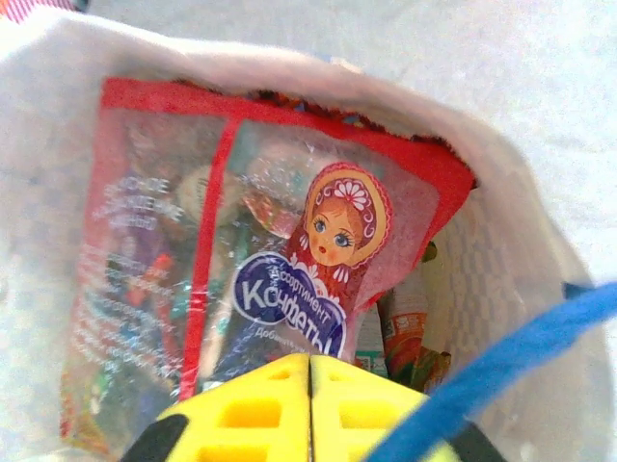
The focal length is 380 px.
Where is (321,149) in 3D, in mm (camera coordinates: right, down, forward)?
(7, -33, 153)

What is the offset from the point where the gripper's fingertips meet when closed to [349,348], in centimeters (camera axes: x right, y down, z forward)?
(1.5, 0.8, 4.7)

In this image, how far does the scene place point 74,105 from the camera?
23.3cm

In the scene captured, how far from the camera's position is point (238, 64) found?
6.36 inches

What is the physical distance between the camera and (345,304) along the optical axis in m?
0.138

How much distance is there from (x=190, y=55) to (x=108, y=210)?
0.091 metres

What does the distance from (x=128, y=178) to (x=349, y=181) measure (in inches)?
4.75

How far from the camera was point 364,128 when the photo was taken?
0.160 metres

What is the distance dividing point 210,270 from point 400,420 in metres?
0.123

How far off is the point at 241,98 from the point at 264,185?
0.160ft

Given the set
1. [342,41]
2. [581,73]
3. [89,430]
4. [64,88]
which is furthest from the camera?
[342,41]

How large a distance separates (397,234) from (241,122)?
8.6 centimetres

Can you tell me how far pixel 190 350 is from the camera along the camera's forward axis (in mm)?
172

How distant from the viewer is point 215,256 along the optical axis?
0.171 metres

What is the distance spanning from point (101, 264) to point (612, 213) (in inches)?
15.00

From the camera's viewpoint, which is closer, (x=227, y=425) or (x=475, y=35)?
(x=227, y=425)

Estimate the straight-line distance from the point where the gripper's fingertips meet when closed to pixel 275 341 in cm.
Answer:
7.4

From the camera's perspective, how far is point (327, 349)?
138mm

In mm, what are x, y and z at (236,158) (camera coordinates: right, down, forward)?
(-30, -33, 167)

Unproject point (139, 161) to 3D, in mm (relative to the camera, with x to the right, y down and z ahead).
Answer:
(-85, -37, 195)

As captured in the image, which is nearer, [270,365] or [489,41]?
[270,365]

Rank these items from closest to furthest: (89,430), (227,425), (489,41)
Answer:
(227,425) → (89,430) → (489,41)

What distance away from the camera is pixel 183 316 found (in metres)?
0.173

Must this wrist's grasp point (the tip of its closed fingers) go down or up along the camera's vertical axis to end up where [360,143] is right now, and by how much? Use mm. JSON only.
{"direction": "up", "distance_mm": 71}

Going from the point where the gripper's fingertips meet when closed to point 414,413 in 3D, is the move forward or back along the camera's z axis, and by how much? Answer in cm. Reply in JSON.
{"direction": "back", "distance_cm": 3.0}

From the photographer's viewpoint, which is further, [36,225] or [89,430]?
[36,225]

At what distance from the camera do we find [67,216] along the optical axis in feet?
0.931
